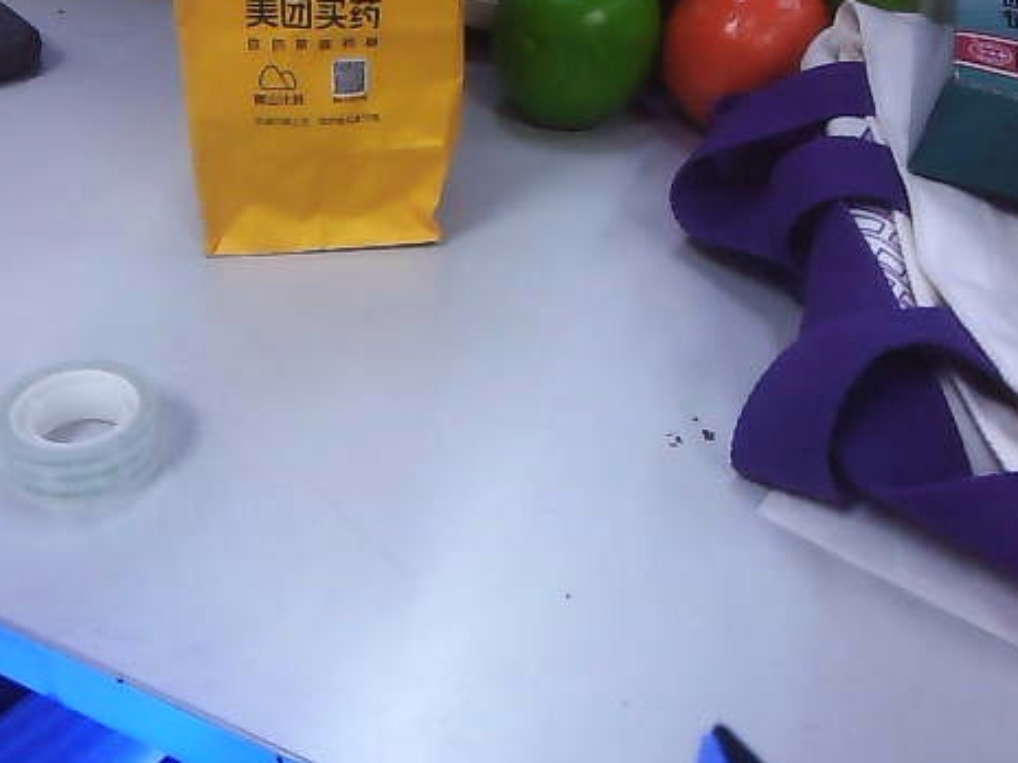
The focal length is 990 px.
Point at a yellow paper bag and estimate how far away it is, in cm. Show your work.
Pixel: (317, 31)
Edges: (181, 44), (461, 44)
Span in pixels = 461 - 181 = 280 px
Actual span ~ 9.7 cm
Depth = focal length * actual span / span in pixels = 990 * 9.7 / 280 = 34.3 cm
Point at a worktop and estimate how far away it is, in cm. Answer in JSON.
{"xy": [532, 557], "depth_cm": 27.8}
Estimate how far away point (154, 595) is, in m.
0.264
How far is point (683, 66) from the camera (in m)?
0.471
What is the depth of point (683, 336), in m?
0.364
